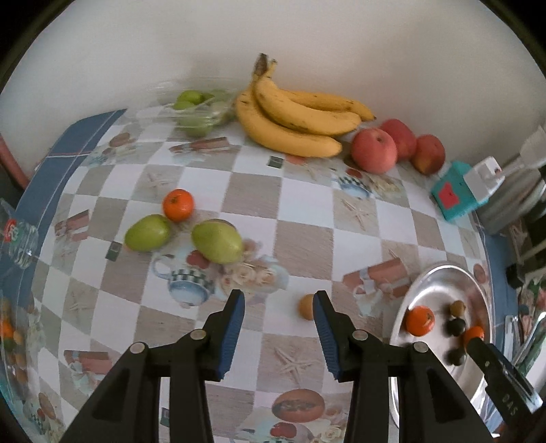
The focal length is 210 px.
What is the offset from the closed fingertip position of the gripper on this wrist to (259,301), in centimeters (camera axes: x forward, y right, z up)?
(7.3, -1.7, -2.7)

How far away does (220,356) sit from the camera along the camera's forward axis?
0.227ft

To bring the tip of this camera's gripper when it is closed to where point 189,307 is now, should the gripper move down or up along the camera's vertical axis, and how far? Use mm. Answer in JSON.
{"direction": "down", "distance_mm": 34}

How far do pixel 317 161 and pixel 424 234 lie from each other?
198 millimetres

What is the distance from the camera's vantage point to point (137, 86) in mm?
292

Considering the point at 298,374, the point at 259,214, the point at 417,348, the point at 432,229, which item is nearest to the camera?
the point at 417,348

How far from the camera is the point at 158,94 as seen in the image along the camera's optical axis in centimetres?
28.7

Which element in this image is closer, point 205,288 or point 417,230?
point 205,288

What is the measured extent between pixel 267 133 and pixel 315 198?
0.377 feet

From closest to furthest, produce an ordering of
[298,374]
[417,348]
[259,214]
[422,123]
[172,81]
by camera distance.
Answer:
[417,348]
[298,374]
[259,214]
[172,81]
[422,123]

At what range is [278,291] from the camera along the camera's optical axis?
210 mm

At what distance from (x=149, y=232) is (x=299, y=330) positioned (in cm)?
18.1

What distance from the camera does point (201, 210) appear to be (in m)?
0.237

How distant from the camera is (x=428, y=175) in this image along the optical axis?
1.072 feet

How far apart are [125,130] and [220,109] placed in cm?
23.2

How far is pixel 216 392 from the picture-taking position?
0.159m

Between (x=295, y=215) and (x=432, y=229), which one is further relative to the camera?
(x=432, y=229)

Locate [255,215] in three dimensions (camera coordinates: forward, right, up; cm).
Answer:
(24.1, -2.3, 2.8)

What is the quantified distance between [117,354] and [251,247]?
20.2 cm

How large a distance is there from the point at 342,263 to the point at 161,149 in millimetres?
311

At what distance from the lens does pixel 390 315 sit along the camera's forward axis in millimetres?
209

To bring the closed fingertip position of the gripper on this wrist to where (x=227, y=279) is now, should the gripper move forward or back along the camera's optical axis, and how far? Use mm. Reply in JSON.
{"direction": "forward", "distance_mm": 79}

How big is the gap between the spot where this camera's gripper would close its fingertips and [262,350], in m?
0.090

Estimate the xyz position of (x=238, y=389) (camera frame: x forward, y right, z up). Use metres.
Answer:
(0.163, -0.036, -0.144)

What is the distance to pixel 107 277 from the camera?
7.44 inches

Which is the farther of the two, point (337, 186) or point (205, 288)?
point (337, 186)

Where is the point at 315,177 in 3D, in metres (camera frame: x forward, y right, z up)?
(0.273, 0.054, 0.085)
